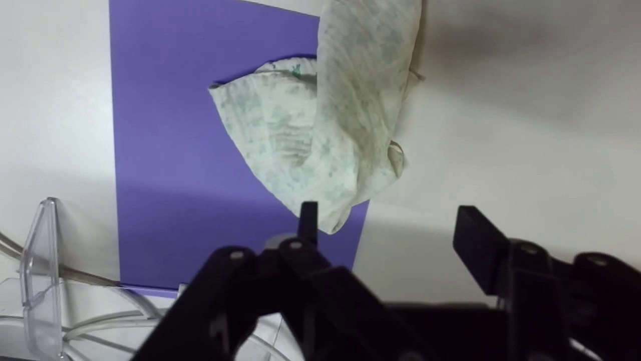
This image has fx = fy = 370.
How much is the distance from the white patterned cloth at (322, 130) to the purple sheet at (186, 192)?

6.6 in

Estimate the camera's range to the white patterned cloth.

12.4 in

